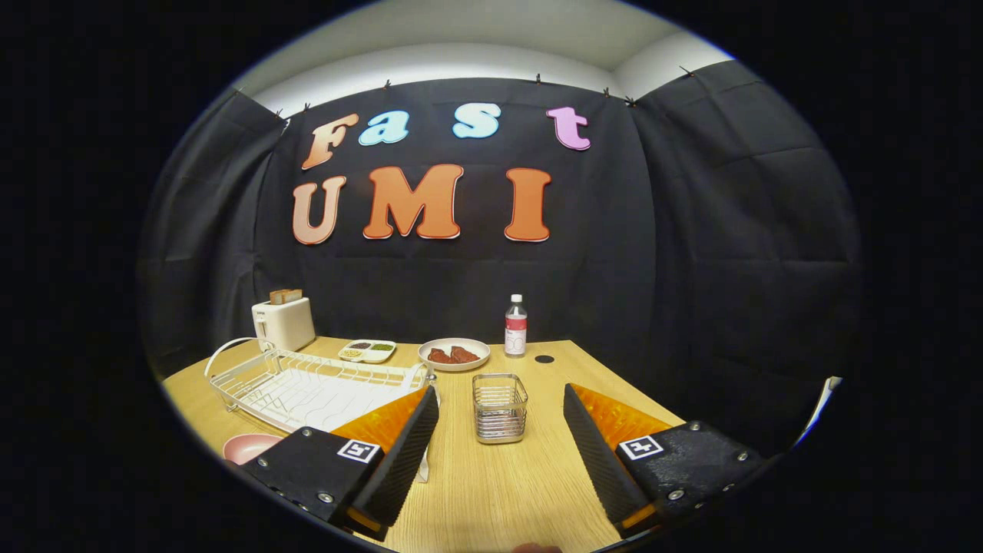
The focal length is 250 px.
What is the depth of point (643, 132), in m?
0.778
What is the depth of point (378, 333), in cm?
83.4
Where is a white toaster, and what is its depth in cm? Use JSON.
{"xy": [285, 331], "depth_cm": 50.2}
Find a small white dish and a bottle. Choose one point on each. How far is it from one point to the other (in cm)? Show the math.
Small white dish: pixel (476, 346), depth ~ 71.4 cm
Bottle: pixel (517, 313), depth ~ 66.6 cm
Offset in the image plane ~ 16.4 cm
Depth offset = 71.4 - 66.6 = 4.8 cm
Distance = sqrt(offset in the image plane**2 + depth offset**2) = sqrt(16.4**2 + 4.8**2) = 17.1 cm
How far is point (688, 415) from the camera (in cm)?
63.3
